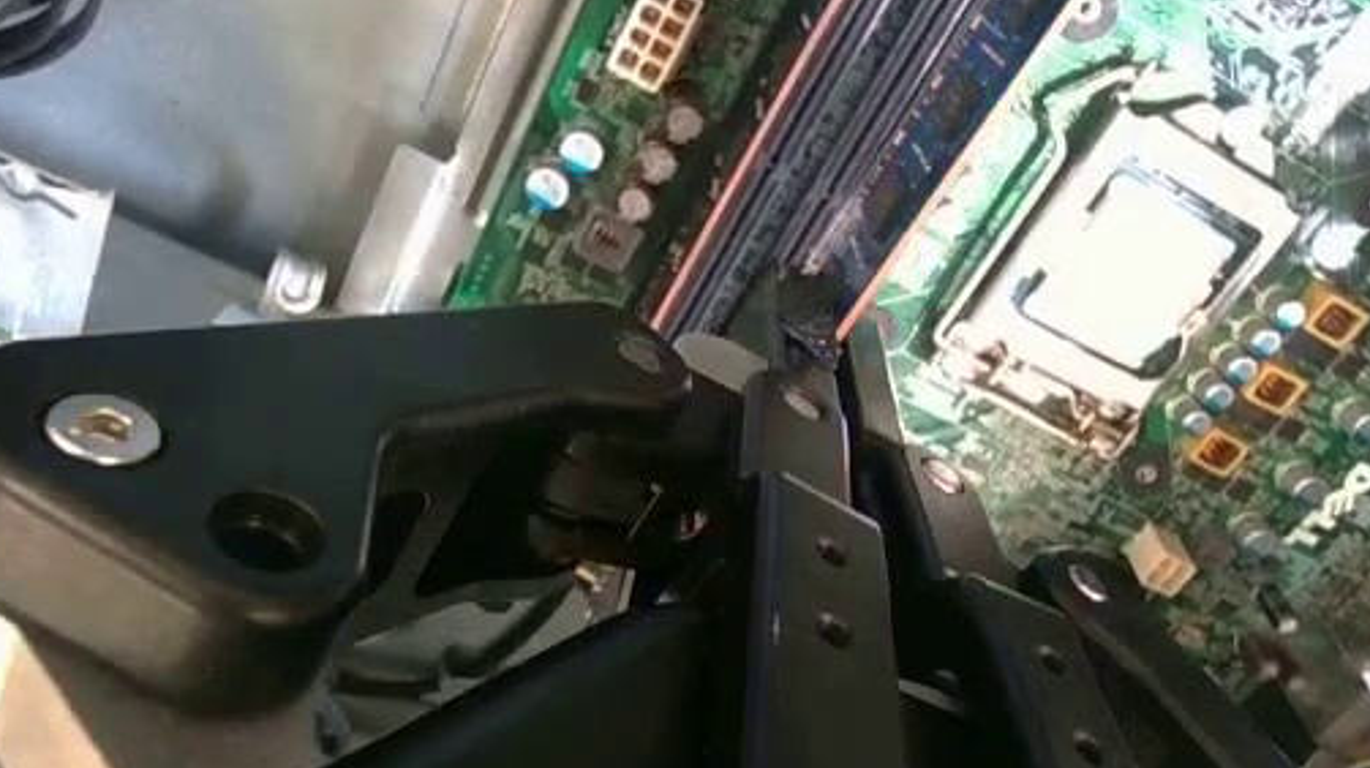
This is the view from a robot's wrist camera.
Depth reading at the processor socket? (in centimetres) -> Close to 21.3 cm.
